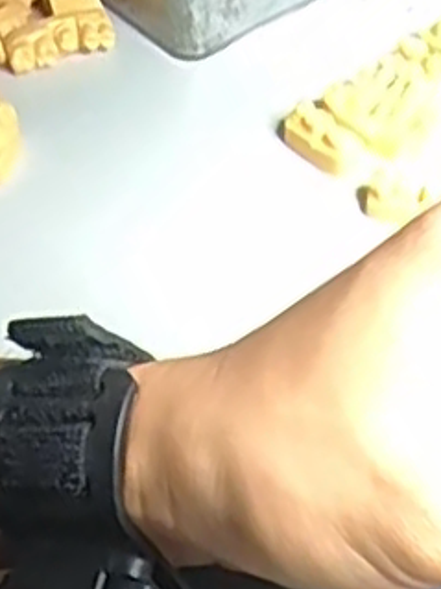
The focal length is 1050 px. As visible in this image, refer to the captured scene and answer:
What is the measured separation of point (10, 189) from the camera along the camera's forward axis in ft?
1.505

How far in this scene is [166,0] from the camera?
463 mm

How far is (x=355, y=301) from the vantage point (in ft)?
0.652

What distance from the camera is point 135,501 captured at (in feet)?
0.698

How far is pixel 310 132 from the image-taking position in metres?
0.426

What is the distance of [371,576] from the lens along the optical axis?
18.7cm

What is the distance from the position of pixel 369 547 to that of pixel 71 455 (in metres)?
0.064

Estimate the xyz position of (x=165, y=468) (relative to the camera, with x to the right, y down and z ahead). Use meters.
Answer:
(-0.011, 0.035, 0.207)

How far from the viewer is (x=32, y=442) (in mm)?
214

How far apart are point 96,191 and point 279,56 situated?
0.104m

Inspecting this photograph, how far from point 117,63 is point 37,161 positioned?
0.057 meters

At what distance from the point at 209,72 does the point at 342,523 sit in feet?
1.079

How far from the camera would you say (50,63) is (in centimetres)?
47.0

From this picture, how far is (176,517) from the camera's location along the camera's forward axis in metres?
0.209

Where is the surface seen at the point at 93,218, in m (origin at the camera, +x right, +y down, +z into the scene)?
(-0.058, -0.034, 0.488)

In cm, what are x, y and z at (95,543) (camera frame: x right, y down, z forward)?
(-2.7, 5.4, 22.2)
